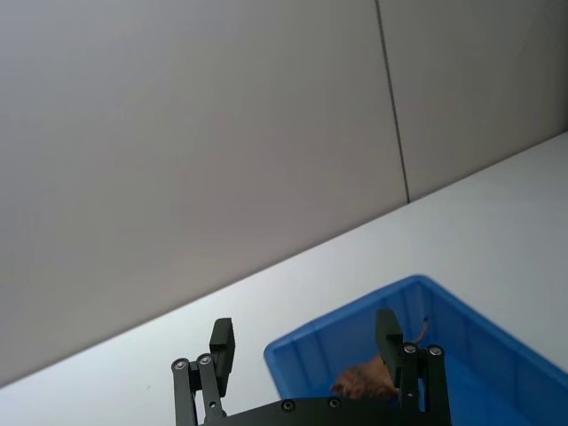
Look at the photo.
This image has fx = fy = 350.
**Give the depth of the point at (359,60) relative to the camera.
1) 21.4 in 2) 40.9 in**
1

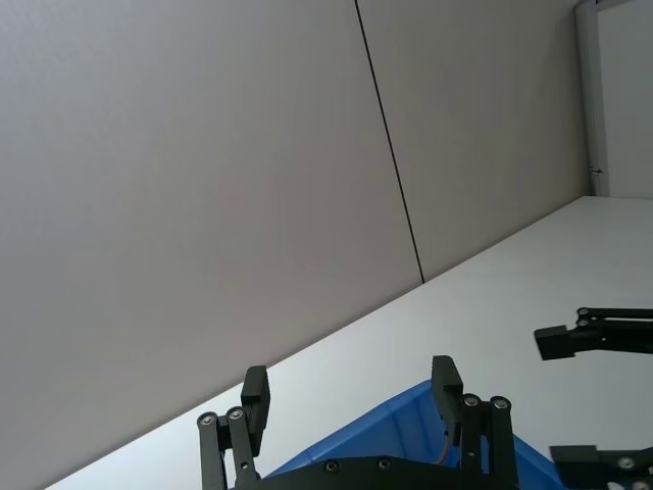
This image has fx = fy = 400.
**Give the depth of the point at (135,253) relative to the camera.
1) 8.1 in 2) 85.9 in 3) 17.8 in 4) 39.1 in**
3

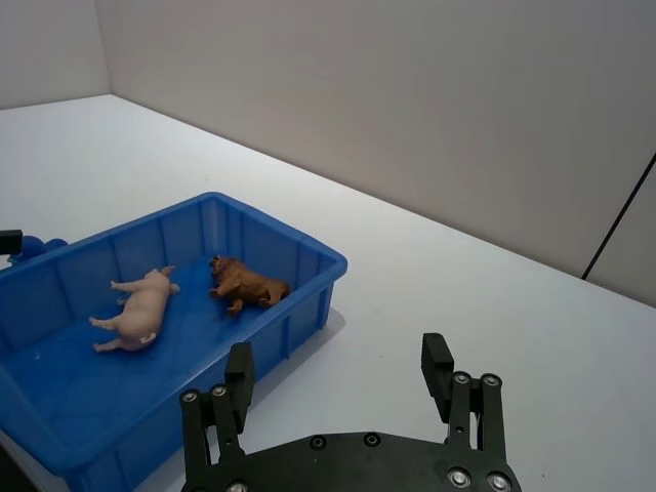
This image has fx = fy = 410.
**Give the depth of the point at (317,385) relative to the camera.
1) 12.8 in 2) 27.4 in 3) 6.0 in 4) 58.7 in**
1

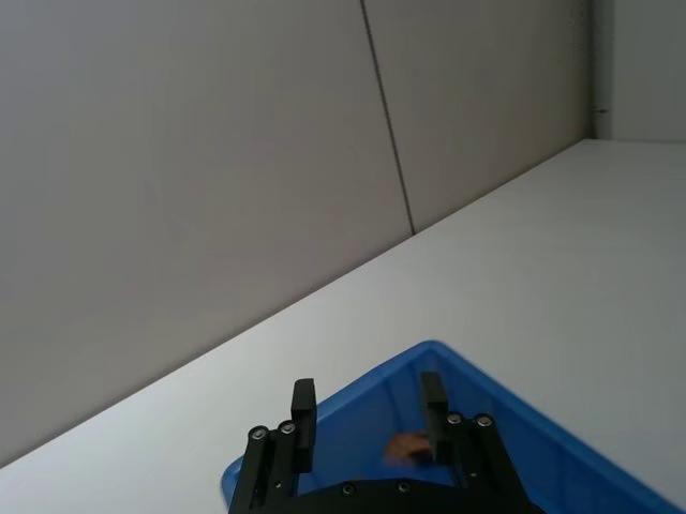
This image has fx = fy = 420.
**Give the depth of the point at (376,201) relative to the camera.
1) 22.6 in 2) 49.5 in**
1

